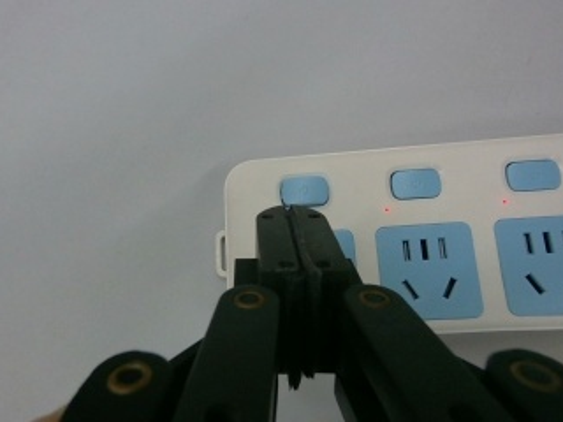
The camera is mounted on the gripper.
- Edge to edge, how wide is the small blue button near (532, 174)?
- 1.1 cm.
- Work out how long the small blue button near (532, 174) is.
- 1.9 cm.
